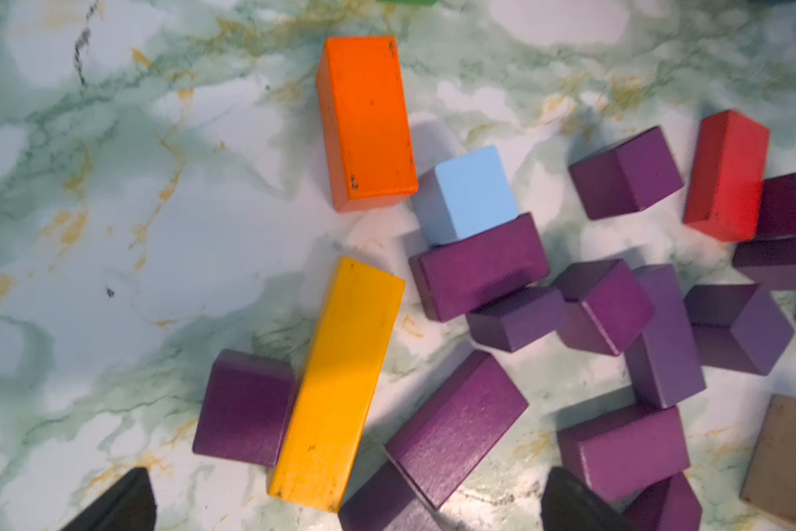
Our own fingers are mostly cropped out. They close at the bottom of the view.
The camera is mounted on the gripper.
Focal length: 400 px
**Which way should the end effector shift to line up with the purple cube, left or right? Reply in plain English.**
That's left.

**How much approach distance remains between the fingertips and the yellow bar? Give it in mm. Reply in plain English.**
59 mm more.

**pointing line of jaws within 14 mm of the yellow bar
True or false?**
False.

